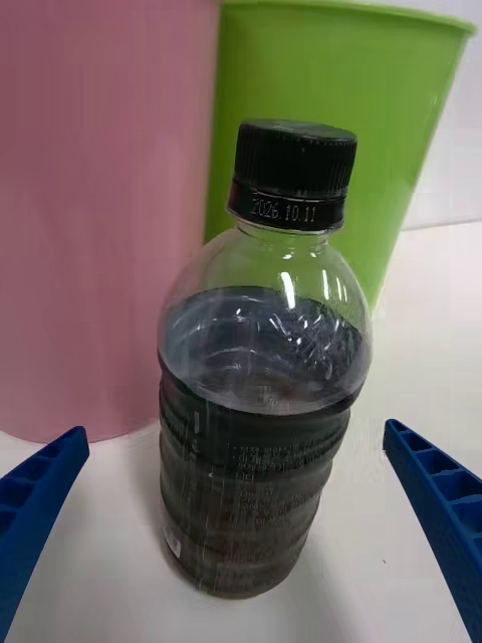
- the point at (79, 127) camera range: 5.5 in
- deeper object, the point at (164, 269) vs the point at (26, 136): the point at (164, 269)
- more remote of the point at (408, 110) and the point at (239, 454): the point at (408, 110)
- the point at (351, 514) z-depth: 8.2 in
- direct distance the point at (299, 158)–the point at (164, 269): 4.7 in
